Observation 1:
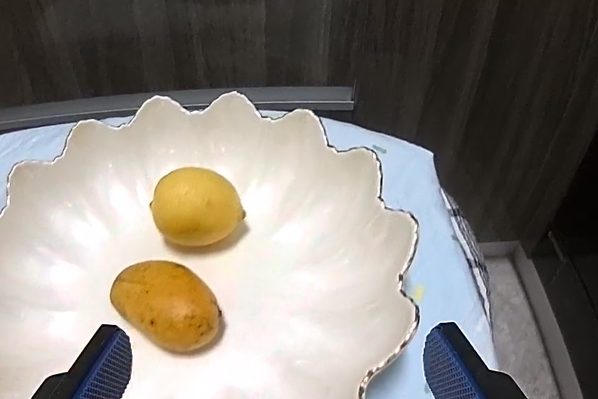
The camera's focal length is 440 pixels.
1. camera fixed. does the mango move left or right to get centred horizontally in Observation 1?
right
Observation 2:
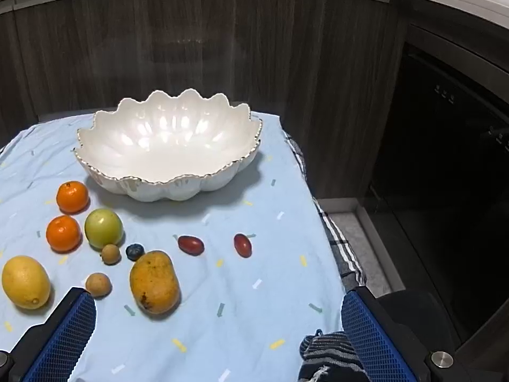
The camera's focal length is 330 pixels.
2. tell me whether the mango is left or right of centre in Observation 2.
left
